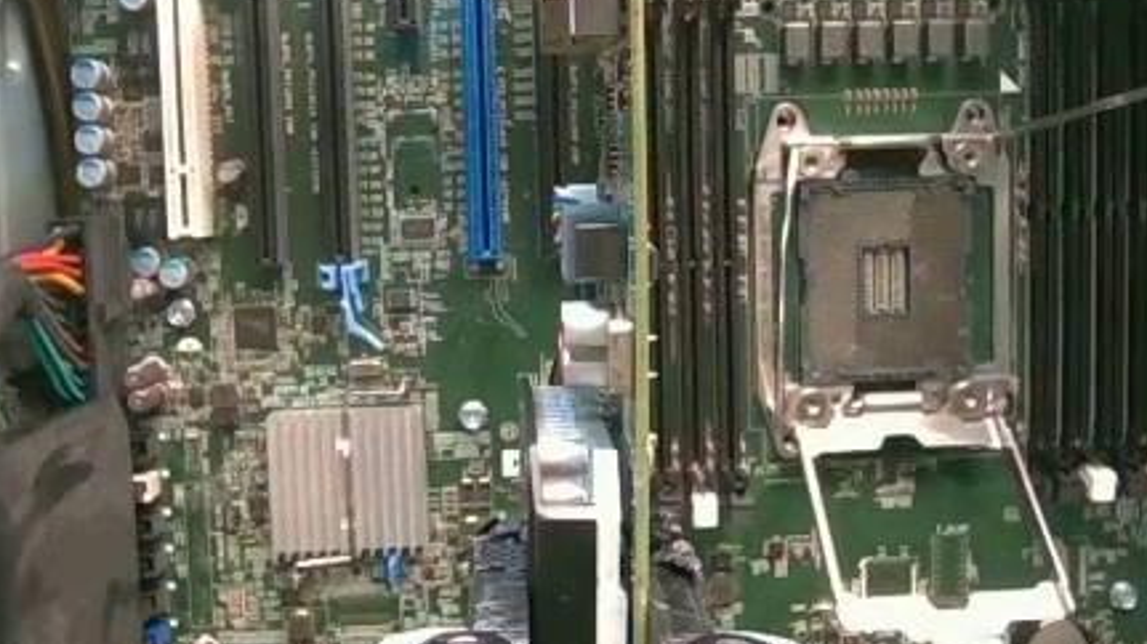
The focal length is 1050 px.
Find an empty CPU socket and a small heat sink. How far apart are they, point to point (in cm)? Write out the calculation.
Empty CPU socket: at (892, 278), depth ≈ 30.6 cm
Small heat sink: at (347, 477), depth ≈ 30.1 cm
Offset across the image ≈ 16.9 cm
Depth offset = 30.6 - 30.1 = 0.5 cm
Straight-line distance = √(offset across the image² + depth offset²) = √(16.9² + 0.5²) = 16.9 cm
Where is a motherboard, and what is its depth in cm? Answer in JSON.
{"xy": [400, 161], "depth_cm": 30.0}
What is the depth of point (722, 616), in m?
0.311
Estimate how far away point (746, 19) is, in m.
0.300
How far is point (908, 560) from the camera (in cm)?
31.3
